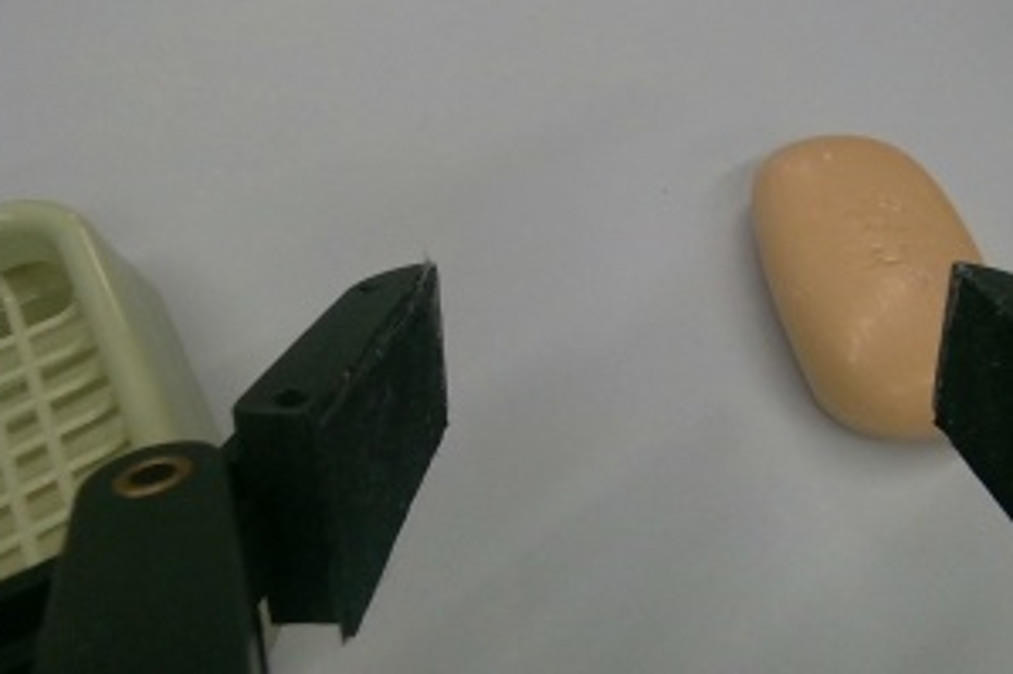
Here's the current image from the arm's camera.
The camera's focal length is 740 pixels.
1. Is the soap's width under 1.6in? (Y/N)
N
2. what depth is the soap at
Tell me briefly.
Relative to the camera, the soap sits at a depth of 7.4in.
